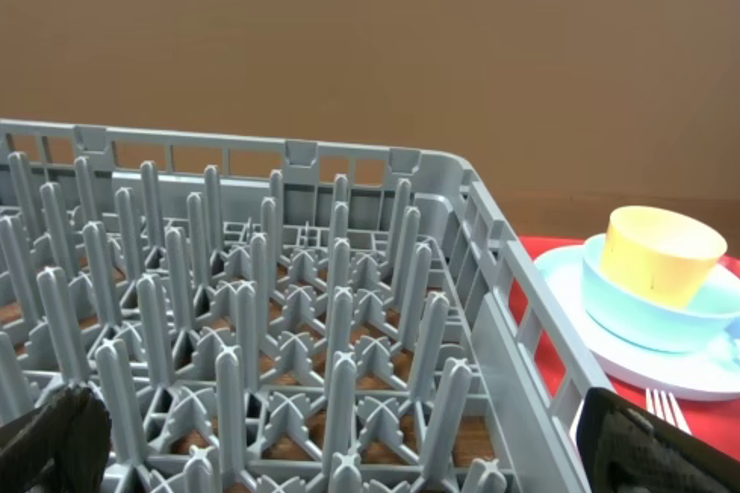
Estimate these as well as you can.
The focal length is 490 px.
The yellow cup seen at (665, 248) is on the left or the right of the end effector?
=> right
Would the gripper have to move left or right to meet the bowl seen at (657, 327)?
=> right
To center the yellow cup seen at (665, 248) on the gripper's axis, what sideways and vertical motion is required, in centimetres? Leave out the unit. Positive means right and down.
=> (21.0, 7.3)
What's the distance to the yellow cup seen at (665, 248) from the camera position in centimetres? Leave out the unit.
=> 31.9
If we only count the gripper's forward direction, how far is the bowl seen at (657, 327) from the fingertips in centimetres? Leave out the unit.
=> 20.2
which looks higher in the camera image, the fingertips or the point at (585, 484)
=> the fingertips
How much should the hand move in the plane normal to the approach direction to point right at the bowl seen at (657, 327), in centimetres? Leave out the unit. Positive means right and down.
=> (21.3, 12.7)
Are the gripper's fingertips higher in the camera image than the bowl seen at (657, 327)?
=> no
